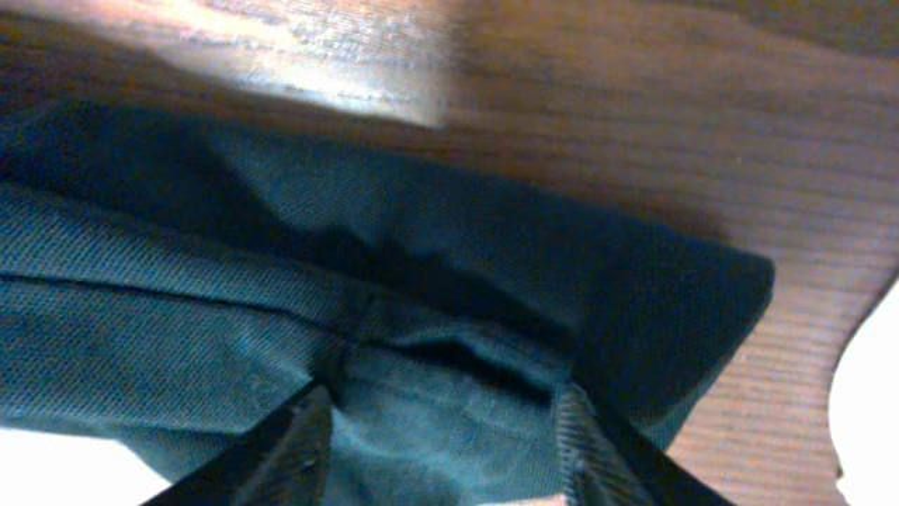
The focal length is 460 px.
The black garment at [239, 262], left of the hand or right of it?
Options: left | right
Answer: left
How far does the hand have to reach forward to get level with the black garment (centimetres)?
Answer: 0.7 centimetres.
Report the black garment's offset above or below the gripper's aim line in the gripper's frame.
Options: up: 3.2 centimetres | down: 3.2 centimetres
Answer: up: 3.2 centimetres
